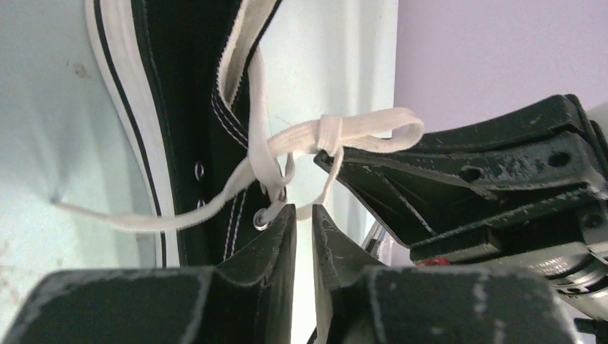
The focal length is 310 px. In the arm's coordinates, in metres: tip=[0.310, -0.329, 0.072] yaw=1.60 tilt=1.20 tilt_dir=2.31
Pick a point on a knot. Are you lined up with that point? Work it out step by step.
Knot: at (330, 122)
Where the gripper would land, going straight down: (202, 191)
Offset right in the picture ≈ 0.001 m
Offset up in the picture ≈ 0.042 m
Picture right, in the arm's axes = (cos(yaw), sin(yaw)) = (cos(1.60), sin(1.60)) = (-0.029, 1.000)
Picture up, in the arm's axes = (-sin(yaw), cos(yaw)) = (-1.000, -0.029)
Move = offset right × picture right + offset up × picture up = 0.001 × (-0.029, 1.000) + 0.042 × (-1.000, -0.029) = (-0.042, 0.000) m
Target = tip + move = (0.310, -0.329) + (-0.042, 0.000) = (0.268, -0.329) m
Length of the move = √((-0.042)² + 0.000²) = 0.042 m
Lined up (within 0.02 m)? 0.042 ≥ 0.02, so no
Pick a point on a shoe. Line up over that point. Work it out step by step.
Shoe: at (173, 46)
Where the gripper would land, going straight down: (202, 191)
Offset right in the picture ≈ -0.042 m
Offset up in the picture ≈ 0.070 m
Picture right, in the arm's axes = (cos(yaw), sin(yaw)) = (cos(1.60), sin(1.60)) = (-0.029, 1.000)
Picture up, in the arm's axes = (-sin(yaw), cos(yaw)) = (-1.000, -0.029)
Move = offset right × picture right + offset up × picture up = -0.042 × (-0.029, 1.000) + 0.070 × (-1.000, -0.029) = (-0.069, -0.044) m
Target = tip + move = (0.310, -0.329) + (-0.069, -0.044) = (0.241, -0.373) m
Length of the move = √((-0.069)² + (-0.044)²) = 0.082 m
Lined up before the move (within 0.02 m)? 0.082 ≥ 0.02, so no
